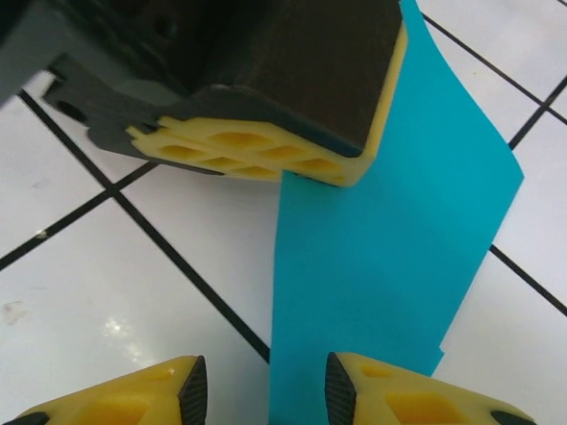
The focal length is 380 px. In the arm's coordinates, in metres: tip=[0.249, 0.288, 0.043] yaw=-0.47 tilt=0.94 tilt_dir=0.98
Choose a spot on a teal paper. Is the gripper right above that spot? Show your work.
Teal paper: pixel (380, 257)
Where the gripper would land: (250, 387)
Gap right in the image ≈ 0.048 m
Gap up in the image ≈ 0.046 m
Image right, in the arm's axes = (cos(yaw), sin(yaw)) = (cos(-0.47), sin(-0.47)) = (0.892, -0.453)
Image up, in the arm's axes = (-sin(yaw), cos(yaw)) = (0.453, 0.892)
Move = gap right × image right + gap up × image up = 0.048 × (0.892, -0.453) + 0.046 × (0.453, 0.892) = (0.064, 0.019) m
Target = tip + move = (0.249, 0.288) + (0.064, 0.019) = (0.313, 0.307) m
Length of the move = √(0.064² + 0.019²) = 0.067 m
Lined up (within 0.02 m)? 0.067 ≥ 0.02, so no
